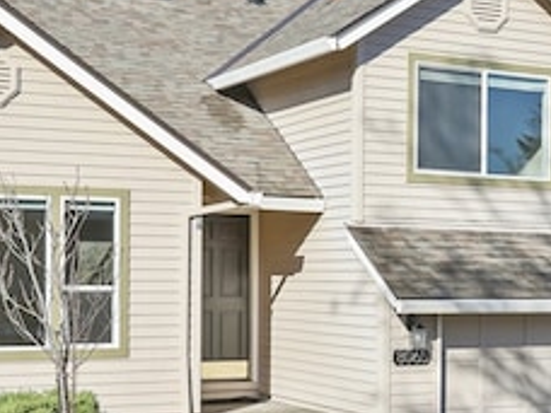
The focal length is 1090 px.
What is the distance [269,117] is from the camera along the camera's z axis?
14277 mm

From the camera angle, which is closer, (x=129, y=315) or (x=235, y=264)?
(x=129, y=315)

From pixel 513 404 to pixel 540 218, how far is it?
2417 millimetres

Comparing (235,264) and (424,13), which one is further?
(235,264)

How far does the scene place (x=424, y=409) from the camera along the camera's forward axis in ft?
36.5

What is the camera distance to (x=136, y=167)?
12.7 meters

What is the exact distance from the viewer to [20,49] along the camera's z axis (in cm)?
1225

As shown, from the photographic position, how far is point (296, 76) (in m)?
13.6

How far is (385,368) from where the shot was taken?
1105cm

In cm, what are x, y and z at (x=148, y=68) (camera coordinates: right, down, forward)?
(-168, -183, 1487)

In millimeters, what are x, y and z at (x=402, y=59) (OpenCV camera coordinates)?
(1418, -1636, 12130)

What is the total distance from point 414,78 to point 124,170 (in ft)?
11.3

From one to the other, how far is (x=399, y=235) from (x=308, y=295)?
161 centimetres

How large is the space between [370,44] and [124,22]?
17.2ft

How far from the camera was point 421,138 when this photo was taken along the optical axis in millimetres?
12270

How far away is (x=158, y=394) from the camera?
12.6 metres

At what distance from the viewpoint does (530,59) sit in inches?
502

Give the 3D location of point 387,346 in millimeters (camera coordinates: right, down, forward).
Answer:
(1155, 1438, 11080)

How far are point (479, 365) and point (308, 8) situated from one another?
726 centimetres

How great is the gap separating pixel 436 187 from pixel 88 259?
13.2 feet
